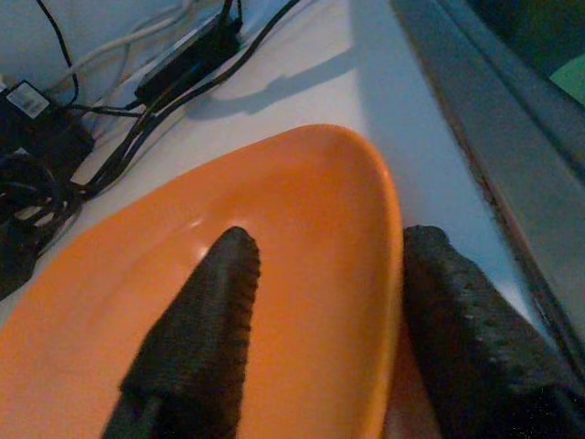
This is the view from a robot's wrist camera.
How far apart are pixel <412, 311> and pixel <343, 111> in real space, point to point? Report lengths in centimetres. 13.4 cm
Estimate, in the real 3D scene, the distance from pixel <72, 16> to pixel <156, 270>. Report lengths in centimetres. 36.4 cm
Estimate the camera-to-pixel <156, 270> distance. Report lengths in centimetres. 21.0 cm
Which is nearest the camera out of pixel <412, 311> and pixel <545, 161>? Pixel <412, 311>
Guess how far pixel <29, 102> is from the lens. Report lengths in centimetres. 43.1 cm
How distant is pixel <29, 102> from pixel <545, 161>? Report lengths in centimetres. 51.7 cm
